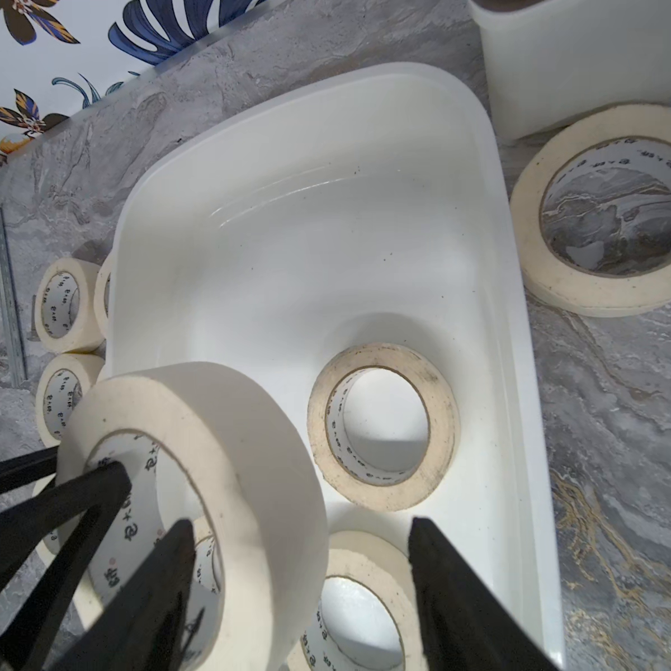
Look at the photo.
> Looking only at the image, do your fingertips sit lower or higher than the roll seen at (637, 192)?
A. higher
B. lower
B
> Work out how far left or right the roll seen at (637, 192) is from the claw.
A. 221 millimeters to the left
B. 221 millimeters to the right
B
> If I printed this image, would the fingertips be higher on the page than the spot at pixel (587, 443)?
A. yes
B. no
B
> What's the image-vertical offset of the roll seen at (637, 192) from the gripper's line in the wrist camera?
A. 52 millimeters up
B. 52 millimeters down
A
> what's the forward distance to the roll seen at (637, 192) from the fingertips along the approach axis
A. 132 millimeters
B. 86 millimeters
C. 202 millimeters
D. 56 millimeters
C
